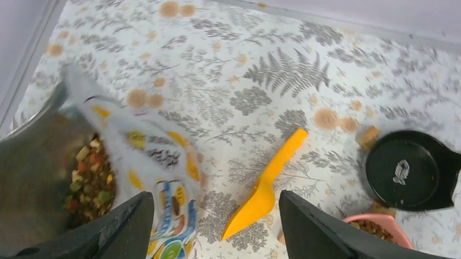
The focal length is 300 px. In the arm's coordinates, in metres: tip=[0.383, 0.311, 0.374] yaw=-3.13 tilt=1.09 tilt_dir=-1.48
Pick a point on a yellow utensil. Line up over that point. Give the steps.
Yellow utensil: at (258, 205)
Spot straight below the gripper: (246, 216)
Gap right in the image ~ 0.018 m
Gap up in the image ~ 0.016 m
Image right, in the arm's axes = (cos(yaw), sin(yaw)) = (cos(-3.13), sin(-3.13)) = (-1.000, -0.012)
Image up, in the arm's axes = (-sin(yaw), cos(yaw)) = (0.012, -1.000)
Move = gap right * image right + gap up * image up = 0.018 * (-1.000, -0.012) + 0.016 * (0.012, -1.000) = (-0.018, -0.016) m
Goal = tip + move = (0.383, 0.311) + (-0.018, -0.016) = (0.365, 0.295) m
Distance to move = sqrt((-0.018)**2 + (-0.016)**2) = 0.024 m
Lined up before moving (within 0.02 m)? 0.024 >= 0.02, so no
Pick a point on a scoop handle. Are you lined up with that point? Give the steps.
Scoop handle: at (294, 143)
Spot straight below the gripper: (246, 216)
Gap right in the image ~ 0.081 m
Gap up in the image ~ 0.122 m
Image right, in the arm's axes = (cos(yaw), sin(yaw)) = (cos(-3.13), sin(-3.13)) = (-1.000, -0.012)
Image up, in the arm's axes = (-sin(yaw), cos(yaw)) = (0.012, -1.000)
Move = gap right * image right + gap up * image up = 0.081 * (-1.000, -0.012) + 0.122 * (0.012, -1.000) = (-0.080, -0.123) m
Goal = tip + move = (0.383, 0.311) + (-0.080, -0.123) = (0.303, 0.188) m
Distance to move = sqrt((-0.080)**2 + (-0.123)**2) = 0.147 m
Lined up (within 0.02 m)? 0.147 >= 0.02, so no
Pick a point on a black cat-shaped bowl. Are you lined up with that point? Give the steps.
Black cat-shaped bowl: at (412, 166)
Spot straight below the gripper: (246, 216)
Gap right in the image ~ 0.264 m
Gap up in the image ~ 0.076 m
Image right, in the arm's axes = (cos(yaw), sin(yaw)) = (cos(-3.13), sin(-3.13)) = (-1.000, -0.012)
Image up, in the arm's axes = (-sin(yaw), cos(yaw)) = (0.012, -1.000)
Move = gap right * image right + gap up * image up = 0.264 * (-1.000, -0.012) + 0.076 * (0.012, -1.000) = (-0.263, -0.079) m
Goal = tip + move = (0.383, 0.311) + (-0.263, -0.079) = (0.120, 0.232) m
Distance to move = sqrt((-0.263)**2 + (-0.079)**2) = 0.275 m
Lined up (within 0.02 m)? 0.275 >= 0.02, so no
